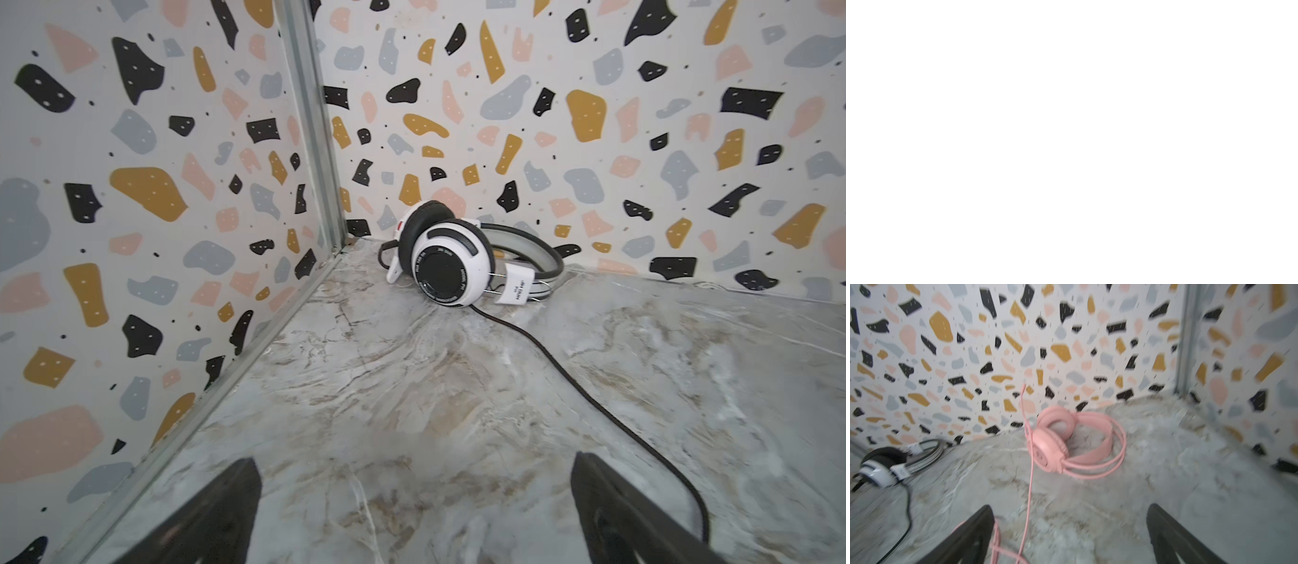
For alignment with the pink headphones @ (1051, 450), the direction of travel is left.
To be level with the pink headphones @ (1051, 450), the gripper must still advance 0.198 metres.
